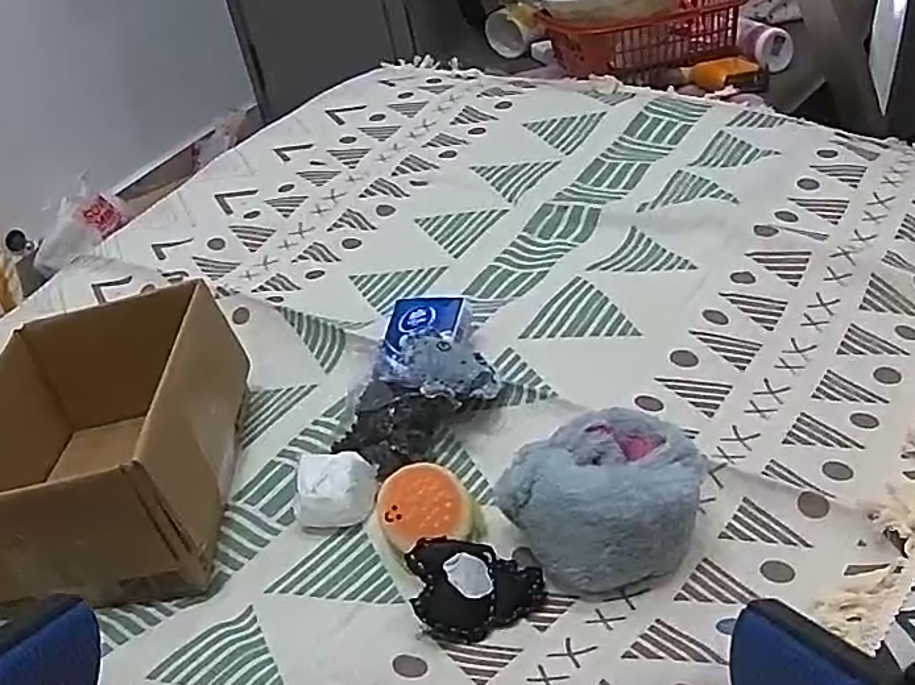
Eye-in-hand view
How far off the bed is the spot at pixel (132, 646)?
2.3 centimetres
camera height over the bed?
40.3 centimetres
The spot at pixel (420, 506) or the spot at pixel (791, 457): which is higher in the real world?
the spot at pixel (420, 506)
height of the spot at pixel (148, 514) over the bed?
7.5 centimetres
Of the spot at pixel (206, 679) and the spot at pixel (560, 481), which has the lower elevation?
the spot at pixel (206, 679)
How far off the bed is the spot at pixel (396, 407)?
3.6 centimetres
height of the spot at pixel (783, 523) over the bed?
0.0 centimetres
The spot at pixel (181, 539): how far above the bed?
4.8 centimetres
